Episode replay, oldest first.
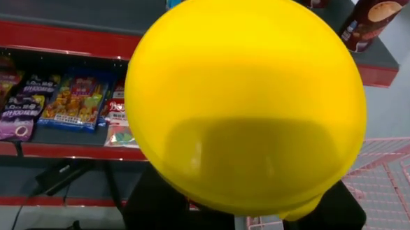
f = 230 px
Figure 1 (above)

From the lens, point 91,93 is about 0.775 metres away.
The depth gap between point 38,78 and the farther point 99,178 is 0.243 metres.
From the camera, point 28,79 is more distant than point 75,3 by 0.387 metres.
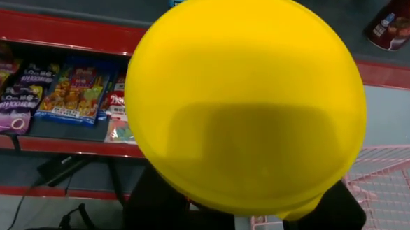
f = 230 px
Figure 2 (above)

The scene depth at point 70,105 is 0.685 metres.
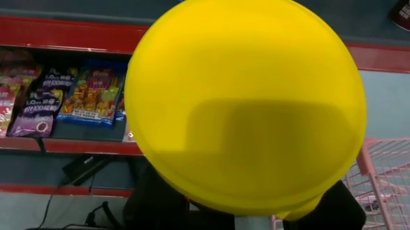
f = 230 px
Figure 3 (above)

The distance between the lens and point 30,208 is 1.039 metres.
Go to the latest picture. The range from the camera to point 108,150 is 0.699 metres.
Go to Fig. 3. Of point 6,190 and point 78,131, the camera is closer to point 78,131.
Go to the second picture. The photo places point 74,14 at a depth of 0.325 metres.
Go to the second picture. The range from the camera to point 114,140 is 0.676 metres.
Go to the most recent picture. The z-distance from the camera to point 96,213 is 1.018 metres.
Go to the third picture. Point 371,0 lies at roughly 0.401 metres from the camera.
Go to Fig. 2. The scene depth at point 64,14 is 0.323 metres.
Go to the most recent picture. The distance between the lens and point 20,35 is 0.334 metres.
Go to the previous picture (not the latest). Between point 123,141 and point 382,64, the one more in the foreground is point 382,64.
